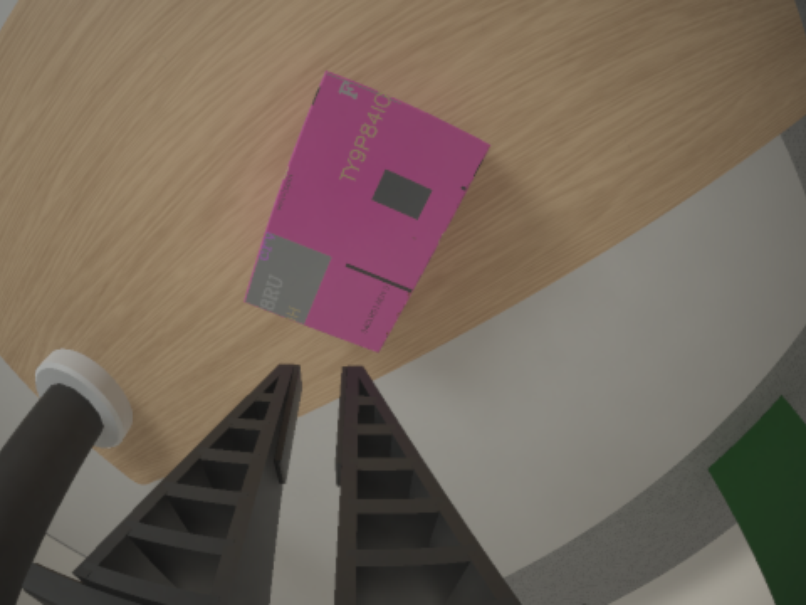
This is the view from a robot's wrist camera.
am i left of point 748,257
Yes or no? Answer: yes
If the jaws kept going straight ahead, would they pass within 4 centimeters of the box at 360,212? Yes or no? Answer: yes
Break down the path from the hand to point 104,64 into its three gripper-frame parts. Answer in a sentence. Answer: To land the fingertips on point 104,64, translate the gripper 12.0 centimeters to the left, 10.2 centimeters up and 10.5 centimeters forward.
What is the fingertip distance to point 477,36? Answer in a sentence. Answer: Measured at the fingertips, my distance to point 477,36 is 15.2 centimeters.
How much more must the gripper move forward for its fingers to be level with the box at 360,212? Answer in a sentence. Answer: Along where the gripper points, the separation between its tips and the box at 360,212 is 6.3 centimeters.
